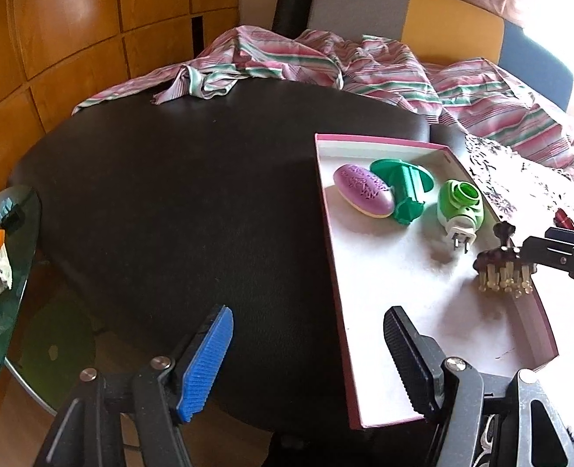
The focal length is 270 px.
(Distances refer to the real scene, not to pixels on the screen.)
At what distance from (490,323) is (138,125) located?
583 mm

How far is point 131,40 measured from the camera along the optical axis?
0.667 m

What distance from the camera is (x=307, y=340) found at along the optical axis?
18.6 centimetres

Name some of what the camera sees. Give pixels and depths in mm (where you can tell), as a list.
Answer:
- chair (397,8)
- glass side table (21,237)
- box (335,258): 191 mm
- massager (501,259): 173 mm
- striped fabric (353,61): 638 mm

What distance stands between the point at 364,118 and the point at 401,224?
260 mm

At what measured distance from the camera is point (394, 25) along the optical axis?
71.1 cm

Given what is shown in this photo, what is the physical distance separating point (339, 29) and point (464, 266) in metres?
1.014

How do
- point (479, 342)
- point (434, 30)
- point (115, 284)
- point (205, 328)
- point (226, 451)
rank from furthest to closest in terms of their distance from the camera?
point (434, 30), point (115, 284), point (479, 342), point (226, 451), point (205, 328)

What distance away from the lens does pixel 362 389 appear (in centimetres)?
15.4

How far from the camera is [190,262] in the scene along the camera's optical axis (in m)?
0.230

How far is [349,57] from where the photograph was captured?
66.0cm

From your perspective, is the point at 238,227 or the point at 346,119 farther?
the point at 346,119

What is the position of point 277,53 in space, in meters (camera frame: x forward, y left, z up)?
(0.600, 0.035, 0.477)

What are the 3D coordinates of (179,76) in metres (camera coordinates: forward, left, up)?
(0.459, 0.230, 0.325)

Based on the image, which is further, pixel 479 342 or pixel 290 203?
pixel 290 203

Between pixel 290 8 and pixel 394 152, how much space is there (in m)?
1.023

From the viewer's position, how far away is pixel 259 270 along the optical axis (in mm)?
225

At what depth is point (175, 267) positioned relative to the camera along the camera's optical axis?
22.6 centimetres
